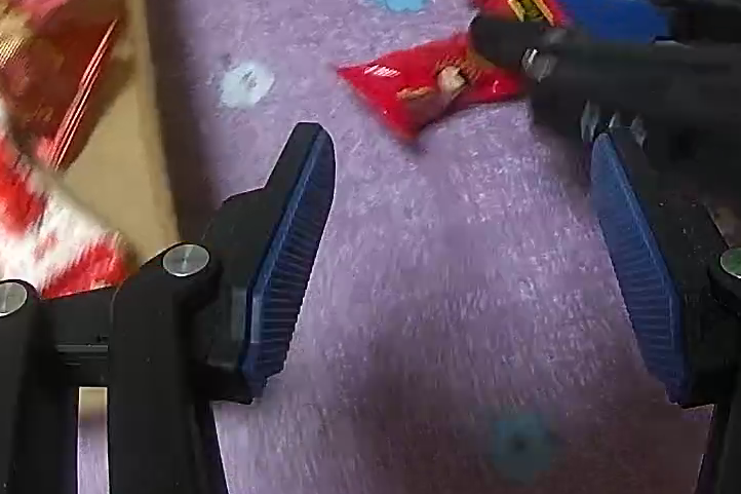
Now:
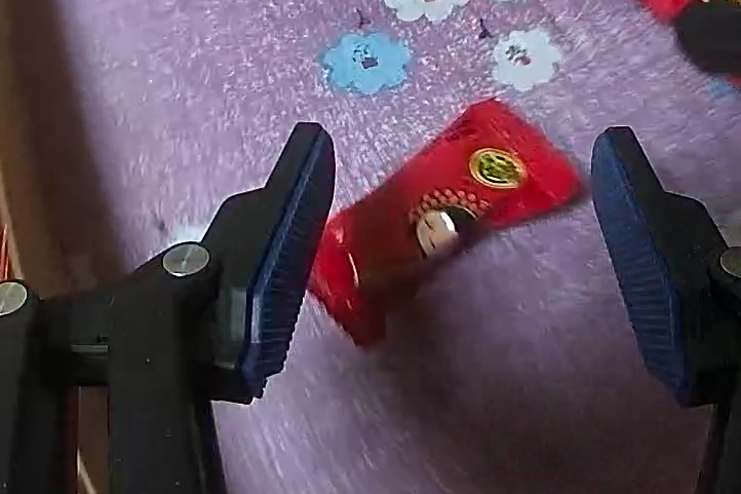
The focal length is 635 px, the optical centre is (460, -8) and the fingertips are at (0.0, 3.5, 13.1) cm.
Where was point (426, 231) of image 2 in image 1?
[433, 82]
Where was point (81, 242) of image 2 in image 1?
[161, 59]
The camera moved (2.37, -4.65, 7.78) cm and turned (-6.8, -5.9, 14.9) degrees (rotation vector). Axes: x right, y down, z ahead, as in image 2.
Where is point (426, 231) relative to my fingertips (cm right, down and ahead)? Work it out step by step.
Same point in image 1: (433, 82)
Lens distortion: small
With the camera's turn undone = (433, 82) rotated by (6.8, 5.9, -14.9) degrees = (512, 2)
Parallax in y = 2 − 231 = -229 px
Pixels from centre = 2 − (-8) = 10 px
Depth = (focal length × move down − pixels from centre × move ahead) ÷ parallax = (635 × (-4.65) − 10 × 7.78) ÷ (-229) = (-2952.75 − 77.8) ÷ (-229) = -3030.55 ÷ (-229) = 13.2 cm
Right of the camera ≈ -0.7 cm
Down from the camera ≈ 5.2 cm
From the fingertips = (right, down, depth) − fingertips = (-0.7, 5.2, 13.2) − (0.0, 3.5, 13.1) = (-0.7, 1.7, 0.1) cm
Would closing now pinch that exact spot? maybe
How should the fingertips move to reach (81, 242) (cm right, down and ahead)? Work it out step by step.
Same point in image 1: (161, 59)
Lens distortion: too large to triangulate
Estimated depth ≈ 14.2 cm
Right of the camera ≈ -10.4 cm
Down from the camera ≈ 6.9 cm
From the fingertips = (right, down, depth) − fingertips = (-10.4, 6.9, 14.2) − (0.0, 3.5, 13.1) = (-10.4, 3.4, 1.1) cm
Would closing now pinch that exact spot? no
